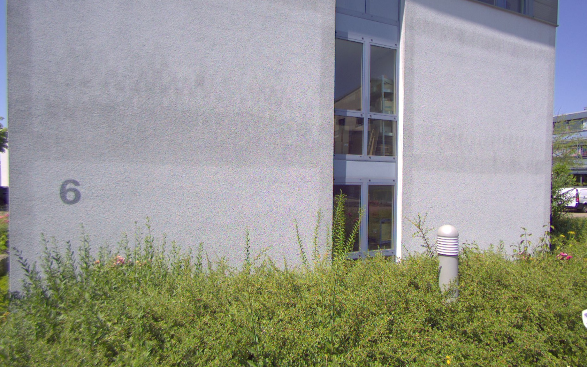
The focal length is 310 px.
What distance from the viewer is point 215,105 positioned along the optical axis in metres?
5.99

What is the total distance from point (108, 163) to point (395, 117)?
6305 millimetres

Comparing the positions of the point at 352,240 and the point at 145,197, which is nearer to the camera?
the point at 145,197

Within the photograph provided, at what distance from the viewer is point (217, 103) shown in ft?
19.9

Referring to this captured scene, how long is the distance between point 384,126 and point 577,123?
1527 inches

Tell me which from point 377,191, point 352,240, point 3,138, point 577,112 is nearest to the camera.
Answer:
point 3,138

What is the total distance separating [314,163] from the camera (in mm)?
6832

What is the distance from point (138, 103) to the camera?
554 cm

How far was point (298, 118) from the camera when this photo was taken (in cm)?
666

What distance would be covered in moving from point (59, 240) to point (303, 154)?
181 inches

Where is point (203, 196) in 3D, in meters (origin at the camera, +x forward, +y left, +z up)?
(5.98, 1.70, -0.25)

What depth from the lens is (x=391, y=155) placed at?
305 inches

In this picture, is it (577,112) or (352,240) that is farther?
(577,112)

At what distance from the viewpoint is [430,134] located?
316 inches

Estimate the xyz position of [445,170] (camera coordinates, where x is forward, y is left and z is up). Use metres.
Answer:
(8.24, -3.97, 0.33)

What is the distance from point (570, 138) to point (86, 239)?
147 feet

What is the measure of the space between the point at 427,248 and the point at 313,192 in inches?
139

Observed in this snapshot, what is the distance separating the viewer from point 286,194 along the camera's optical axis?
661 centimetres

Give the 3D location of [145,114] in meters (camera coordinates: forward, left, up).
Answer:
(5.57, 2.62, 1.17)

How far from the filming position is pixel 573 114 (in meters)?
38.2

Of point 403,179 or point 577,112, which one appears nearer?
point 403,179

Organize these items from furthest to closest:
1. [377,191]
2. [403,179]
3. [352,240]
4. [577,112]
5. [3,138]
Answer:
[577,112]
[352,240]
[377,191]
[403,179]
[3,138]

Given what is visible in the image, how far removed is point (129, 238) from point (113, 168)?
1194 mm
